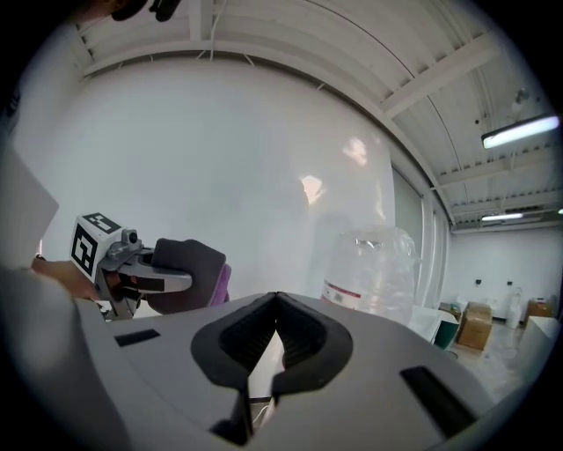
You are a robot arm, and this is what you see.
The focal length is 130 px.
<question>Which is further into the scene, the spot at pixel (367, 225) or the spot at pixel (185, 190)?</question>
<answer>the spot at pixel (367, 225)</answer>
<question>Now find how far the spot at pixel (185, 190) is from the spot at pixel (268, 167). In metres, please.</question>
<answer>approximately 0.437 meters</answer>
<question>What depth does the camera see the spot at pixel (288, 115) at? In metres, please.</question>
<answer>approximately 0.749 meters</answer>
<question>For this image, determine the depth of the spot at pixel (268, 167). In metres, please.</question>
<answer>approximately 0.675 meters</answer>
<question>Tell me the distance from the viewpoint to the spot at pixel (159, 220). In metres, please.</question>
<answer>approximately 0.493 meters</answer>
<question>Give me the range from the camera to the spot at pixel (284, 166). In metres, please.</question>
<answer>approximately 0.705 meters</answer>
